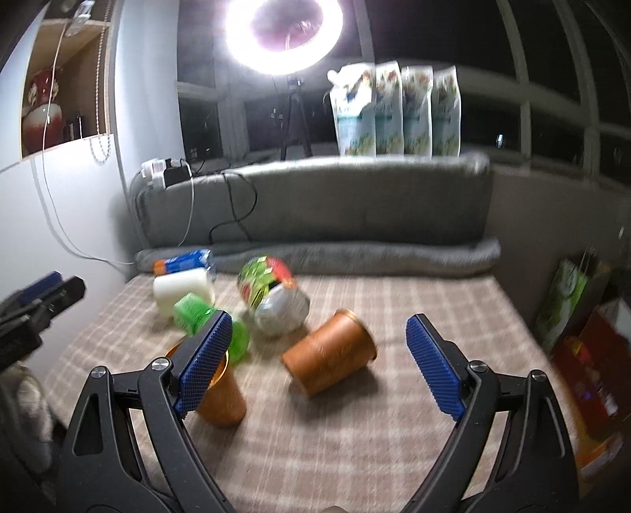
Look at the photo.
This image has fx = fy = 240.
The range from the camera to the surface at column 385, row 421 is 19 cm.
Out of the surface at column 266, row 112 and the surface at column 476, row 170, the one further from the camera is the surface at column 266, row 112.
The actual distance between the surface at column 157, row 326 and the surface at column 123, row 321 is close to 10 cm.
